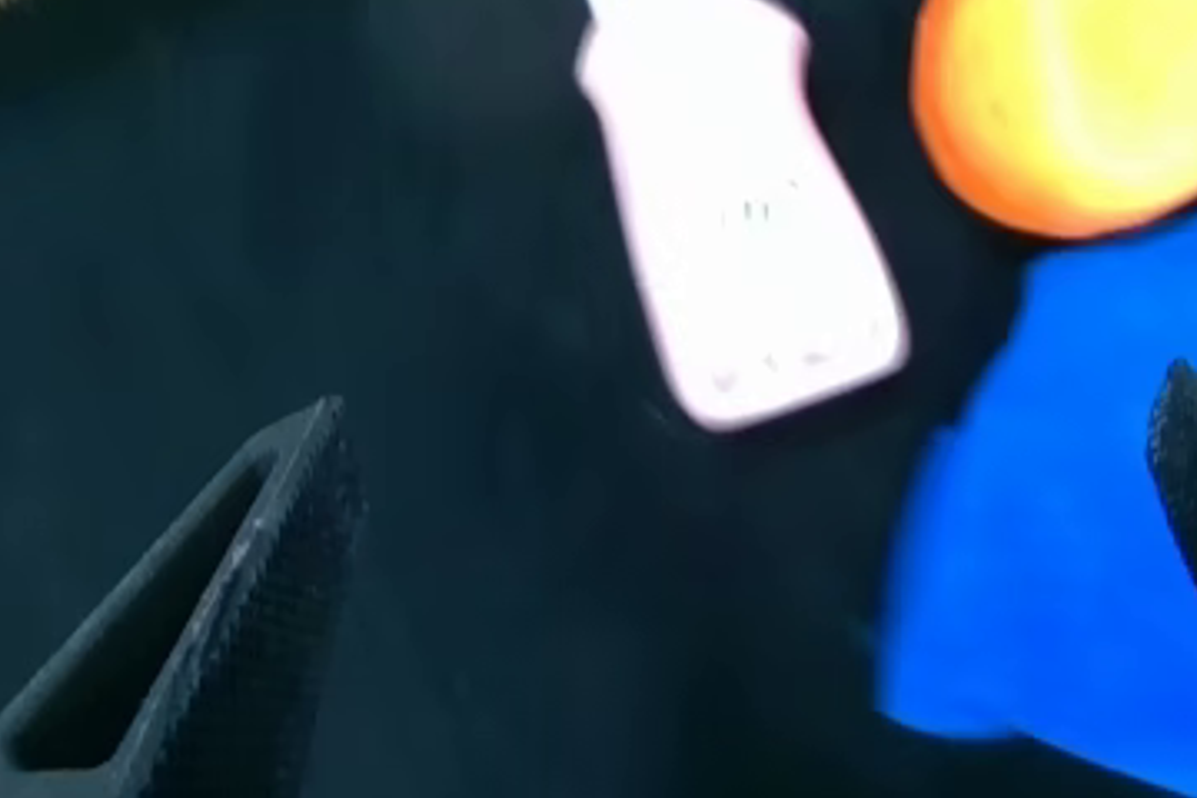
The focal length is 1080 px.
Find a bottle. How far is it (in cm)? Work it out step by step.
Pixel: (773, 307)
Opposite edges: (613, 179), (809, 114)
Span in pixels = √((809 - 613)² + (179 - 114)²) = 206 px
Actual span ≈ 4.4 cm
Distance = focal length × actual span / span in pixels = 1080 × 4.4 / 206 = 23.1 cm
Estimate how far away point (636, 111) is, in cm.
22.9
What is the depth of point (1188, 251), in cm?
24.1
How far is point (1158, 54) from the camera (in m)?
0.213
